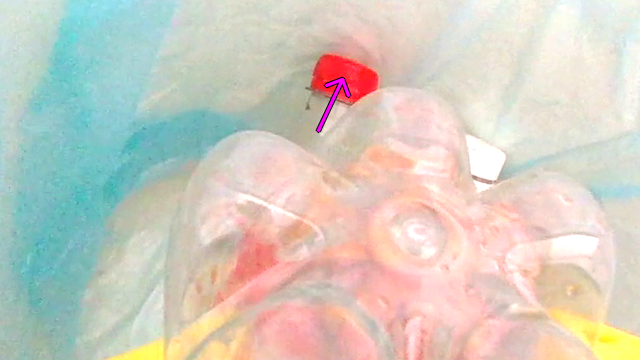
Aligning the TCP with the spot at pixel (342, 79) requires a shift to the left.
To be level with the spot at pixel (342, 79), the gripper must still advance 15.2 centimeters.
